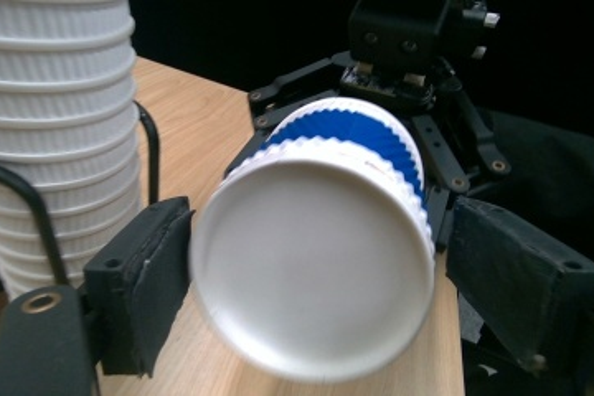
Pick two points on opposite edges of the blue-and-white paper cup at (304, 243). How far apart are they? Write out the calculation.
Real size ≈ 5.2 cm
Opposite edges: (191, 260), (427, 226)
Size in the image = √((427 − 191)² + (260 − 226)²) = 238 px
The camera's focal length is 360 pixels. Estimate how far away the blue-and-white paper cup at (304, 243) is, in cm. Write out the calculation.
Distance = focal length × real size / size in the image = 360 × 5.2 / 238 = 7.9 cm
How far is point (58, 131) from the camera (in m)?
0.140
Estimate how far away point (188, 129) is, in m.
0.441
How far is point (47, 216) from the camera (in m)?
0.151
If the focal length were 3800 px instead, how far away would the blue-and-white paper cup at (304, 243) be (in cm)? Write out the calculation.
Distance = focal length × real size / size in the image = 3800 × 5.2 / 238 = 83.0 cm
